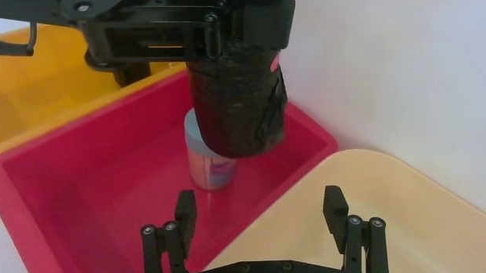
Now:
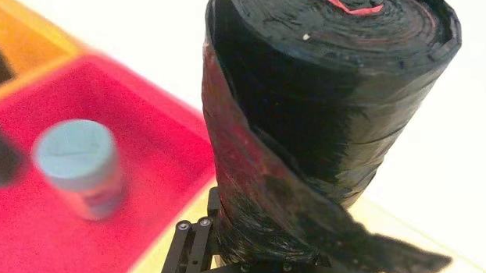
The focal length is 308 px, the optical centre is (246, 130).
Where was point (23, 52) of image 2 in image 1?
hidden
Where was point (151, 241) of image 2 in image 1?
[271, 200]
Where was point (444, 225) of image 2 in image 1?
out of view
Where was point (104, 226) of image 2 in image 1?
[216, 195]
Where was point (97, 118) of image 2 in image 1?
hidden
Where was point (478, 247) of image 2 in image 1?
out of view
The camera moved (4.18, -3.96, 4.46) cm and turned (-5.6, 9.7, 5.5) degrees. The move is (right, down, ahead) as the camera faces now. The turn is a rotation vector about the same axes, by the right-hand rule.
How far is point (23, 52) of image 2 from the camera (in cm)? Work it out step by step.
In image 1: hidden, so can't triangulate
Estimated depth ≈ 31.6 cm
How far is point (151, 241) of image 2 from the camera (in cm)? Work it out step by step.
In image 1: (271, 200)
Lens distortion: small
Without the rotation = (271, 200) rotated by (5.6, -9.7, -5.5) degrees = (224, 169)
Disparity in x = 224 - 151 = 73 px
Pixels from centre = 224 - 246 = -22 px
Depth = (focal length * move right - pixels from centre * move ahead) / disparity = (308 * 4.18 - (-22) * 4.46) / 73 = (1287.44 - (-98.12)) / 73 = 1385.56 / 73 = 19.0 cm
